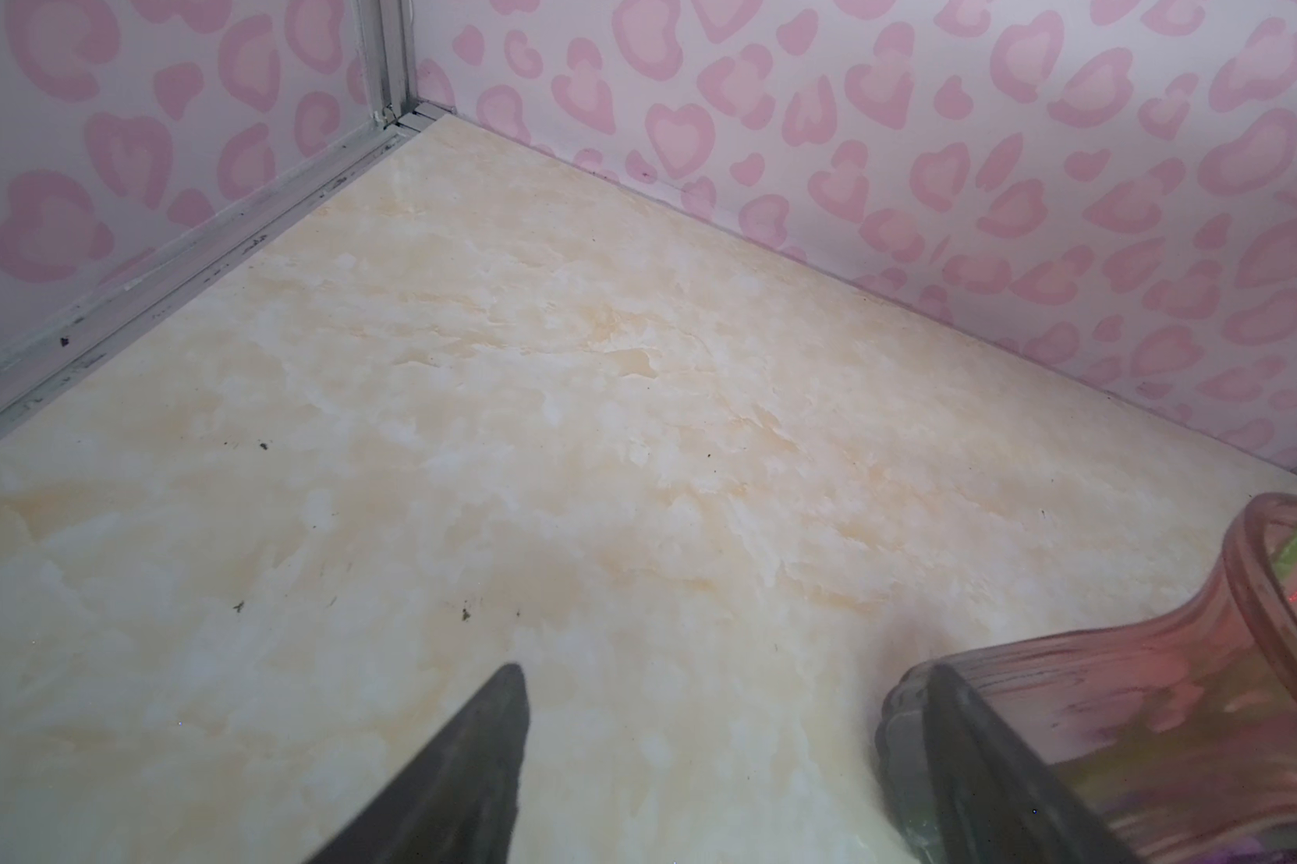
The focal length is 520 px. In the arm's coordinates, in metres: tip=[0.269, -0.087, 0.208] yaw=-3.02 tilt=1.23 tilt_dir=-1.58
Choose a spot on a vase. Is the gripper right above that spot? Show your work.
Vase: pixel (1195, 719)
Spot straight below the gripper: (562, 829)
Error right in the image: about 0.183 m
Error up in the image: about 0.015 m
Image right, in the arm's axes = (cos(yaw), sin(yaw)) = (cos(-3.02), sin(-3.02)) = (-0.993, -0.121)
Image up, in the arm's axes = (-sin(yaw), cos(yaw)) = (0.121, -0.993)
Move = error right * image right + error up * image up = 0.183 * (-0.993, -0.121) + 0.015 * (0.121, -0.993) = (-0.180, -0.037) m
New position = tip + move = (0.269, -0.087) + (-0.180, -0.037) = (0.089, -0.124) m
Distance to move = sqrt((-0.180)^2 + (-0.037)^2) = 0.184 m
Lined up (within 0.02 m)? 0.184 >= 0.02, so no
